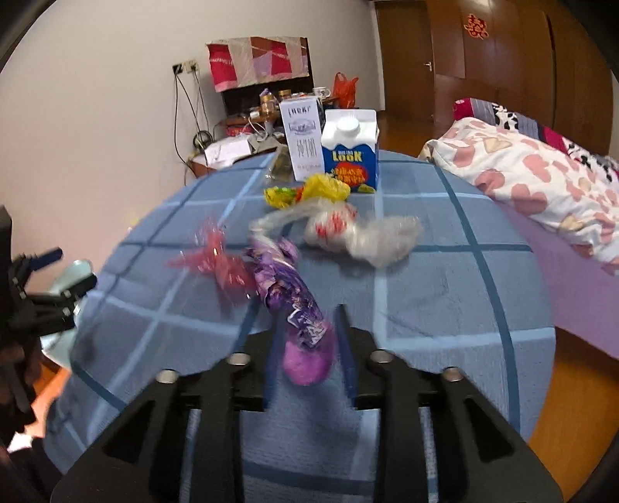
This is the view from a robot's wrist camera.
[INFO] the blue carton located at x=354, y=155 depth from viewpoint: 29 cm
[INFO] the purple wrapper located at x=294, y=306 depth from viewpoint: 14 cm
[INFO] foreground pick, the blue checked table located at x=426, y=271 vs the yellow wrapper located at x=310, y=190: the blue checked table
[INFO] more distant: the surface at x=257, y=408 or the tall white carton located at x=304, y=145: the tall white carton located at x=304, y=145
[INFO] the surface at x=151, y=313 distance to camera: 21 cm
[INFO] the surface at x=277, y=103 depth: 126 cm
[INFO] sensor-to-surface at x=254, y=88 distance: 132 cm
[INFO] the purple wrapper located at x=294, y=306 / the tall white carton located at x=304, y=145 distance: 26 cm
